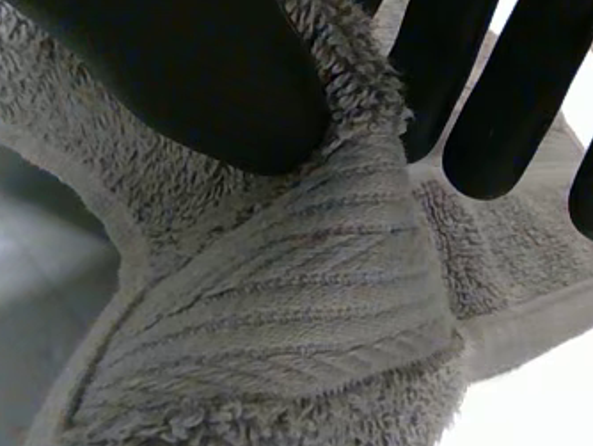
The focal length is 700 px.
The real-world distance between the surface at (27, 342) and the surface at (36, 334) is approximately 0.002 m.
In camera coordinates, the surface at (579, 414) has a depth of 0.227 m.
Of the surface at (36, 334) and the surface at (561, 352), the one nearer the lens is the surface at (36, 334).
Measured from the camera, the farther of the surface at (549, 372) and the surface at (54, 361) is the surface at (549, 372).
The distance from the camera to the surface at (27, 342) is 0.145 m.
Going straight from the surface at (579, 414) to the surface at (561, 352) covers 0.025 m.
